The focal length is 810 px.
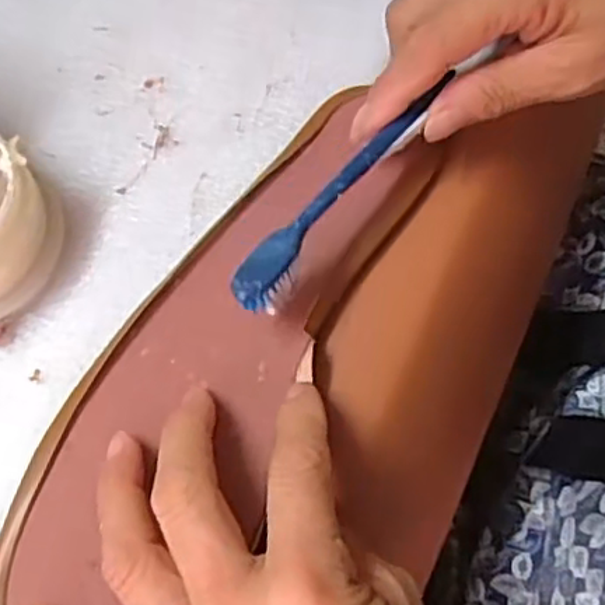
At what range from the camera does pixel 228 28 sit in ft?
1.190

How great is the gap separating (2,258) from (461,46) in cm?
18.4

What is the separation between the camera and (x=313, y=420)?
26.0 cm

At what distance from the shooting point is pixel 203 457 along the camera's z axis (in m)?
0.249

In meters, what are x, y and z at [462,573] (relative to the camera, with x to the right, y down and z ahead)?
(0.078, 0.133, 0.429)

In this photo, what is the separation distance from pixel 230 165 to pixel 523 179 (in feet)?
0.412

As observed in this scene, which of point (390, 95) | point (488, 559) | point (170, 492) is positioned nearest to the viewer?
point (170, 492)

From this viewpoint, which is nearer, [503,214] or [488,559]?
[503,214]

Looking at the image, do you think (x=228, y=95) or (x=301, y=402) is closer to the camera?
(x=301, y=402)

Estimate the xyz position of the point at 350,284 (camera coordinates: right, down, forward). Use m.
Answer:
(0.018, -0.007, 0.314)

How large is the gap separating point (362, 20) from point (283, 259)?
0.146 m

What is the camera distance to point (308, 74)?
0.351 metres

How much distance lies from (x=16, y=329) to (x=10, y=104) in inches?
4.45

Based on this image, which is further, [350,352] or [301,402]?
[350,352]

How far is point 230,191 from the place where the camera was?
1.070ft

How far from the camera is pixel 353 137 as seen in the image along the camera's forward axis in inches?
12.21

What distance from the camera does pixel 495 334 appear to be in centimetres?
36.4

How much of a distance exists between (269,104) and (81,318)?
122 millimetres

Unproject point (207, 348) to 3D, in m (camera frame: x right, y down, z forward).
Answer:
(-0.035, 0.016, 0.298)

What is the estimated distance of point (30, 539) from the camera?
0.863 ft

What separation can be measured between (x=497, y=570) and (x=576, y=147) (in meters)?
0.196

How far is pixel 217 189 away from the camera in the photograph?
327mm

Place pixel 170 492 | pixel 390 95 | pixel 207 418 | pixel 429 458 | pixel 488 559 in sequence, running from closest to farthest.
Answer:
pixel 170 492 → pixel 207 418 → pixel 390 95 → pixel 429 458 → pixel 488 559
